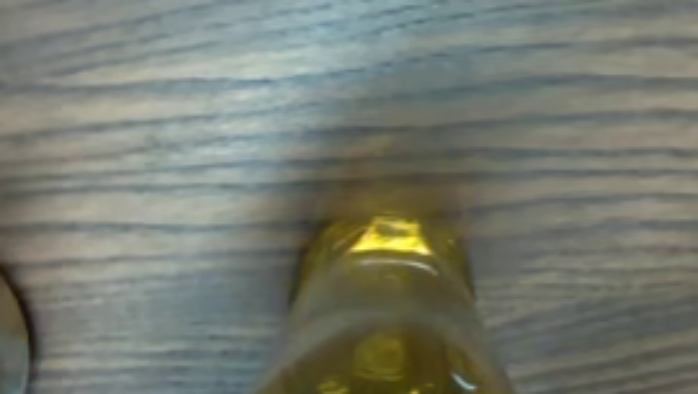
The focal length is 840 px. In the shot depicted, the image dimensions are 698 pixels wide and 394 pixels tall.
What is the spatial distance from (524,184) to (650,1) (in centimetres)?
5.4

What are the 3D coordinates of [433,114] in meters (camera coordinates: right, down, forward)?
(0.021, -0.021, 0.208)

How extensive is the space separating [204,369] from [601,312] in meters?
0.103

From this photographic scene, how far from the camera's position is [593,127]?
8.14 inches

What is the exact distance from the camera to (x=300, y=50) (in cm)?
20.8

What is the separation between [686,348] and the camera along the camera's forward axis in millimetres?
212

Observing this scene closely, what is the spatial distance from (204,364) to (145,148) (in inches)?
2.26

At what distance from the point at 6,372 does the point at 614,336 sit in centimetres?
15.0

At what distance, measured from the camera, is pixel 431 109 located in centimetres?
20.8

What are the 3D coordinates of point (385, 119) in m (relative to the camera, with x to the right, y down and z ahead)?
(0.009, -0.019, 0.209)

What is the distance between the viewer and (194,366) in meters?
0.218

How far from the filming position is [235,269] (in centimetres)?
21.4

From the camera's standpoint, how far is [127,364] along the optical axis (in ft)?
0.716

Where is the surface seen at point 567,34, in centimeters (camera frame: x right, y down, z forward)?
(5.4, -4.0, 20.5)

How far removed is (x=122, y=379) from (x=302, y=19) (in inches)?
4.08

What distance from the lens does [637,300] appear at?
0.211 meters

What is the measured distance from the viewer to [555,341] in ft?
0.699

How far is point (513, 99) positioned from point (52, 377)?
0.454ft
